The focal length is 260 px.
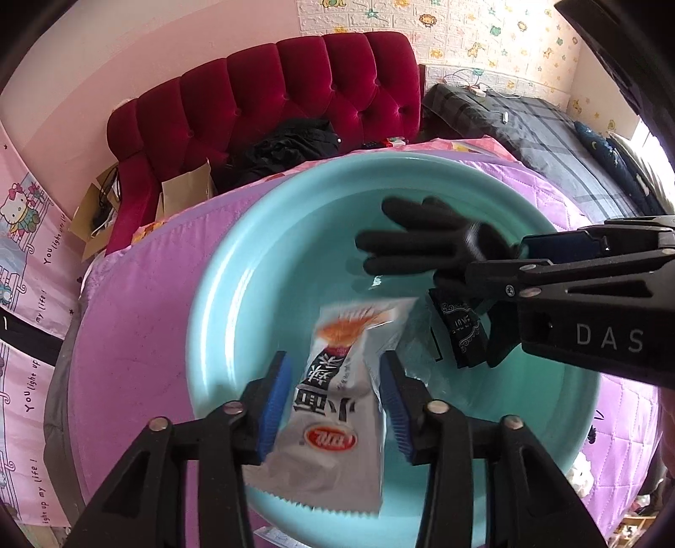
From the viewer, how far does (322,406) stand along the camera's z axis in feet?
0.341

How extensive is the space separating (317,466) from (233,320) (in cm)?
10.2

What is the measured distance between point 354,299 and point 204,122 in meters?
0.896

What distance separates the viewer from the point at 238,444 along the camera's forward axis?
0.064 m

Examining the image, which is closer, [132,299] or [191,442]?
[191,442]

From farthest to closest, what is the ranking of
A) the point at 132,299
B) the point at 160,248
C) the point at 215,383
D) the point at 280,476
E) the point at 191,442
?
1. the point at 160,248
2. the point at 132,299
3. the point at 215,383
4. the point at 280,476
5. the point at 191,442

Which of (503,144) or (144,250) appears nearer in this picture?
(144,250)

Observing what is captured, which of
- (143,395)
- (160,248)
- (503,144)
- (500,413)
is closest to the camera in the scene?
(500,413)

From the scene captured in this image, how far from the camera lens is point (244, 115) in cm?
72.1

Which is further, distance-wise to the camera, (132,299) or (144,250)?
(144,250)

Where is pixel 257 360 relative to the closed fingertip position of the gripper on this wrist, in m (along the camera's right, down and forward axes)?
(-0.052, 0.013, 0.040)

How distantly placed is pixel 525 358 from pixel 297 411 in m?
0.185

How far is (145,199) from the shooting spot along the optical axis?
0.695 m

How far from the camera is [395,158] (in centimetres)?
18.5

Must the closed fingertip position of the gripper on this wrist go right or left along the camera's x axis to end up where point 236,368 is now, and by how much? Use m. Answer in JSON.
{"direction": "left", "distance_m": 0.059}

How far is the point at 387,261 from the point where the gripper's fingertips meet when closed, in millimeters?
81

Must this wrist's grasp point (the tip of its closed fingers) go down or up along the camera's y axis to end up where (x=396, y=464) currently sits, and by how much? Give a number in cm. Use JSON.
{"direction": "down", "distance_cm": 9.4}

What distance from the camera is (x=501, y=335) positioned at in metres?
0.156

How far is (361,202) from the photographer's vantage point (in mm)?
203

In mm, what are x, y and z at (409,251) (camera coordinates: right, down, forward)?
(51, -27, 167)

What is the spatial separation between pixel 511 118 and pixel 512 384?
1.214m

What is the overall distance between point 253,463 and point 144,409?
22.3cm

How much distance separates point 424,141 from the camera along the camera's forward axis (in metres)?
1.116

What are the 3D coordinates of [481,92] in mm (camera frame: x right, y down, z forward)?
(722, -966, 816)

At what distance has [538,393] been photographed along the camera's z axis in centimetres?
13.4

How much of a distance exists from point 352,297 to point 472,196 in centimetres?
13.5

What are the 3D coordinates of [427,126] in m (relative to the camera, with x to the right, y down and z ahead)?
(0.487, -0.851, 1.073)
